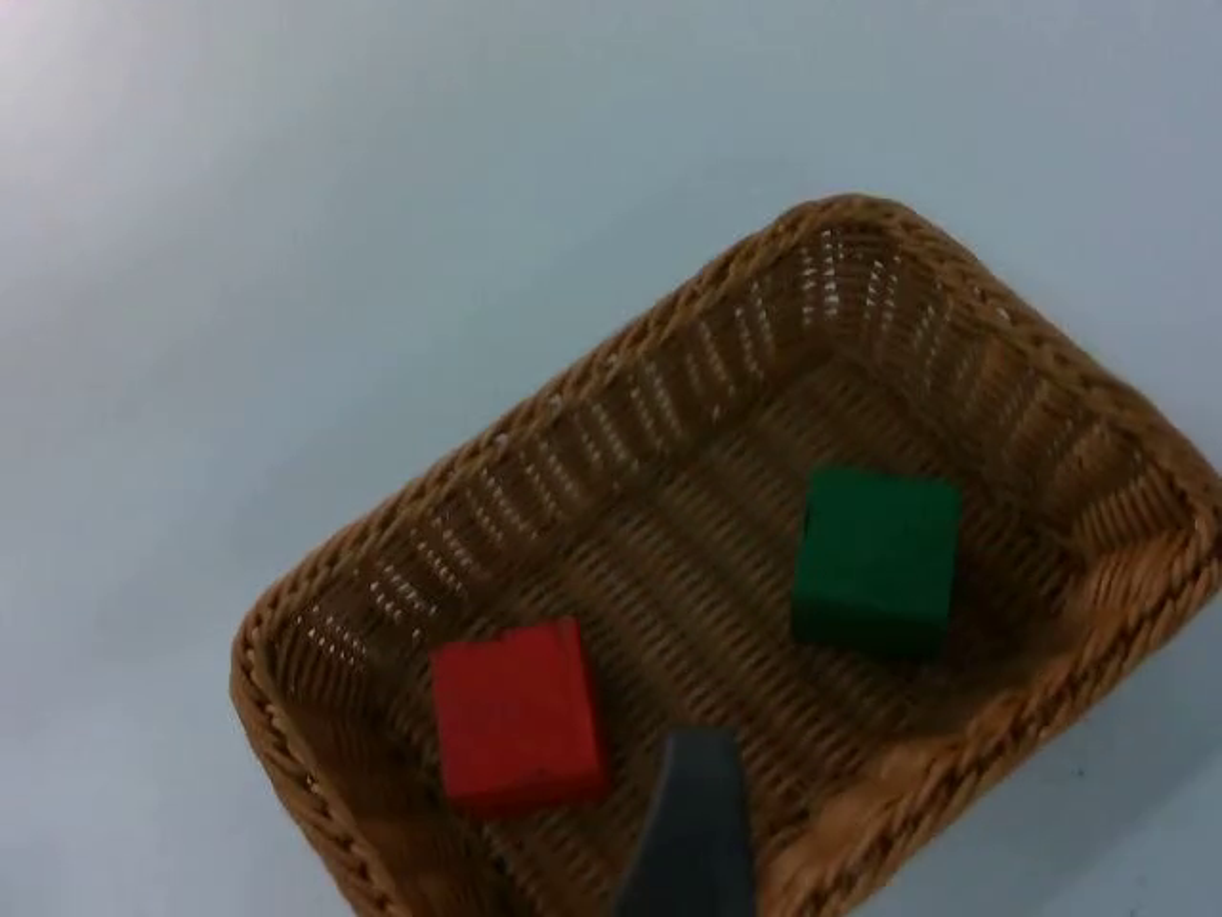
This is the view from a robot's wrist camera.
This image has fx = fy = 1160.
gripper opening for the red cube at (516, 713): 5.0 cm.
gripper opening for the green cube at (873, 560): 4.8 cm.
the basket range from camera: 41.3 cm.
